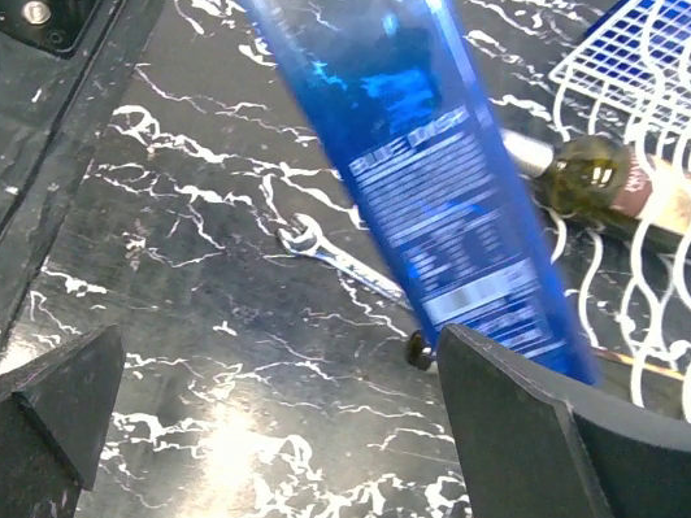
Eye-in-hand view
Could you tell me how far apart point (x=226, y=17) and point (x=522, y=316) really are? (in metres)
0.373 metres
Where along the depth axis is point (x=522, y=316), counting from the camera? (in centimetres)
23.1 centimetres
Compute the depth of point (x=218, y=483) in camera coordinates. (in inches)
14.3 inches
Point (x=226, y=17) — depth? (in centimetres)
47.2 centimetres
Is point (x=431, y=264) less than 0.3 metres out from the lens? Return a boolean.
True
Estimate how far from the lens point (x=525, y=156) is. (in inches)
18.5 inches
